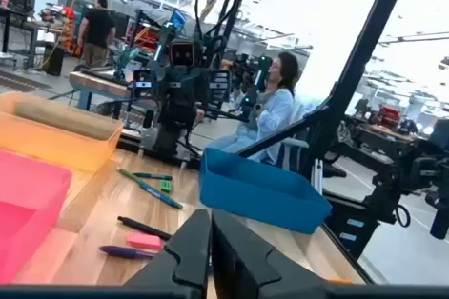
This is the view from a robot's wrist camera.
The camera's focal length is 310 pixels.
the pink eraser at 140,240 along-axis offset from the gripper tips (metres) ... 0.27
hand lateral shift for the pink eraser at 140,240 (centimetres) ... 7 left
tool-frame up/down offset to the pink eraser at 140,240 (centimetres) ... 18 down
